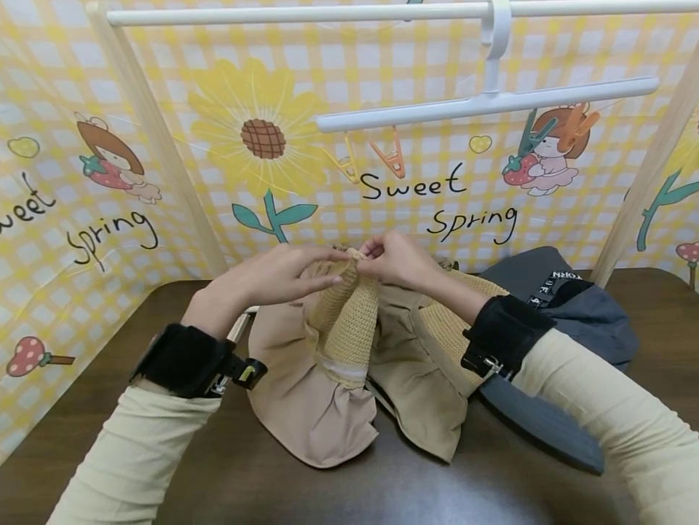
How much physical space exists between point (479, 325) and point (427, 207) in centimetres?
30.3

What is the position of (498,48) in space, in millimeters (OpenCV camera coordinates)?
(142, -228, 324)

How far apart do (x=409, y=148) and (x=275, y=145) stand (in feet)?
0.586

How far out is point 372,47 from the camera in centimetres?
39.1

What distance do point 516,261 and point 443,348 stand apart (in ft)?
0.954

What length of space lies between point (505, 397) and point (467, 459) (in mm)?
93

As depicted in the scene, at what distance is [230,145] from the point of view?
0.498 metres

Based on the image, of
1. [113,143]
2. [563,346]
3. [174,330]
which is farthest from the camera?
[113,143]

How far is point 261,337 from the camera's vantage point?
0.550 m

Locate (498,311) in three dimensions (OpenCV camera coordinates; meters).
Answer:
(0.128, 0.047, 0.292)

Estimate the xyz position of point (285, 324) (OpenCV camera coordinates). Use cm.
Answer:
(-9.4, 10.2, 54.5)

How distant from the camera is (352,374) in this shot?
1.345ft

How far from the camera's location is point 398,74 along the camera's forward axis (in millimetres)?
412

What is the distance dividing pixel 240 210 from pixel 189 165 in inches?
3.70

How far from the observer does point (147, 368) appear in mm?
296

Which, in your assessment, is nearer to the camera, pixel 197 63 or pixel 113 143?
pixel 197 63

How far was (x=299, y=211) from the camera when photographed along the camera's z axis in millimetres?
570

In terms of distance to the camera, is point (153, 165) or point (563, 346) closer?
point (563, 346)

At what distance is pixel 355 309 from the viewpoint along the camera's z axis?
0.412 meters

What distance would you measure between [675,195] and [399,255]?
0.520 meters

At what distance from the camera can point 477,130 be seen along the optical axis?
0.468 m

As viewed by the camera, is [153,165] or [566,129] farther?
[153,165]

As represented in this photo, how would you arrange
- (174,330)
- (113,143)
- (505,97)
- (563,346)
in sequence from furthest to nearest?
(113,143) > (505,97) > (174,330) > (563,346)
